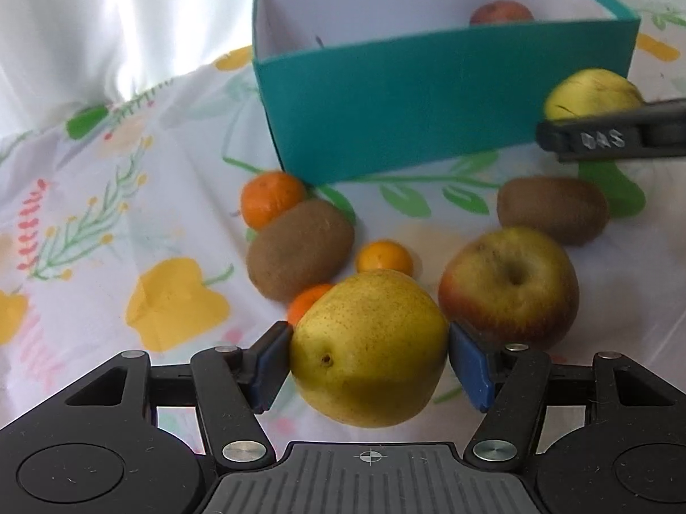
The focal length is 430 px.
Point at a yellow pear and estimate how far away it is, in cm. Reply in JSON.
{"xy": [369, 348], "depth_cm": 11.7}
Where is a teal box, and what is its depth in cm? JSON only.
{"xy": [375, 74], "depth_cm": 24.4}
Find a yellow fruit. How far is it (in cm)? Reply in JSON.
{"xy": [590, 92], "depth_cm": 21.0}
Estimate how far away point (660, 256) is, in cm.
23.8
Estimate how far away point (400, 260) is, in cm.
23.1
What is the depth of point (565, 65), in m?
0.261
